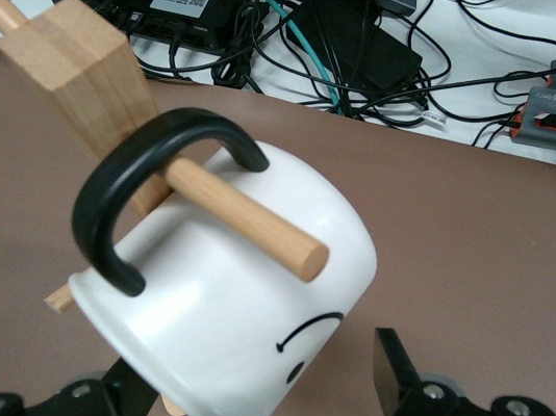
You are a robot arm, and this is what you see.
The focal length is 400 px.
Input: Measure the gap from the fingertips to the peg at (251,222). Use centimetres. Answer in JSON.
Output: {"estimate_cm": 8.9}
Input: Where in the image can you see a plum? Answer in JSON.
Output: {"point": null}
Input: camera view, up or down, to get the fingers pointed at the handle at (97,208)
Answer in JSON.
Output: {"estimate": "up"}
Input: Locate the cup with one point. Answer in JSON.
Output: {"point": [220, 334]}
